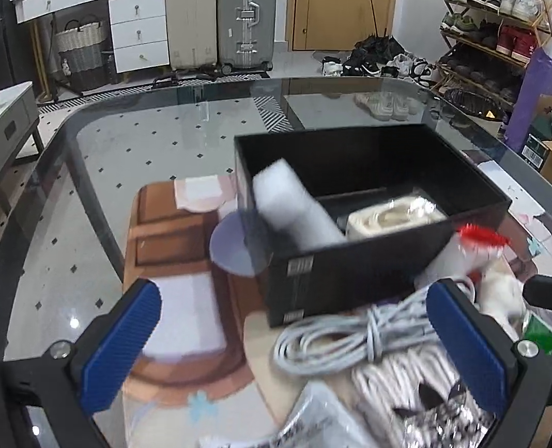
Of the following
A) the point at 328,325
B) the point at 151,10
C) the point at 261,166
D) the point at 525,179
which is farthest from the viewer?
the point at 151,10

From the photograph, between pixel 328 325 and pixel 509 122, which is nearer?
pixel 328 325

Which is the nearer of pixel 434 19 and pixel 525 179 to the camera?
pixel 525 179

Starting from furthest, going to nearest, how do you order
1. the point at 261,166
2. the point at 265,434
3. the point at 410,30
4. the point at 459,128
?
the point at 410,30 → the point at 459,128 → the point at 261,166 → the point at 265,434

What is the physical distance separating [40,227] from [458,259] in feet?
1.245

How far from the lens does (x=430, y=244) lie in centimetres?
17.6

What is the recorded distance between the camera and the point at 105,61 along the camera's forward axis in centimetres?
158.7

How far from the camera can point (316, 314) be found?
19.5 centimetres

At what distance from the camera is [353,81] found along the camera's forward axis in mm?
569

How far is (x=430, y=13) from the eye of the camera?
175.6 cm

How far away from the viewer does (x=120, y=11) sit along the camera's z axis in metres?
1.351

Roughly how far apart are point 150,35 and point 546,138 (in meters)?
2.130

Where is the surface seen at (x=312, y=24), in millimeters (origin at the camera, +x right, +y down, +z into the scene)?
(271, -1533, 2089)

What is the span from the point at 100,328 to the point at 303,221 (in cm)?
12.1

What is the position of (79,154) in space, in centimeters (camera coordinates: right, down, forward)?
(-28.8, -9.3, 39.1)

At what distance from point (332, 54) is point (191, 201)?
236.0cm

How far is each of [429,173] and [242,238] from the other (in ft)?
0.571

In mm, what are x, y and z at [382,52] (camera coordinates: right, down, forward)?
(766, -1230, 1956)

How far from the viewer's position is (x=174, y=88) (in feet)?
1.639

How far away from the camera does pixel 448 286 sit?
9.6cm

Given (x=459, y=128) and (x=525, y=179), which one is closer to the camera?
(x=525, y=179)

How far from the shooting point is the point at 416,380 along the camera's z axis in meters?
0.148

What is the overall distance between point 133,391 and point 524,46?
172.3cm
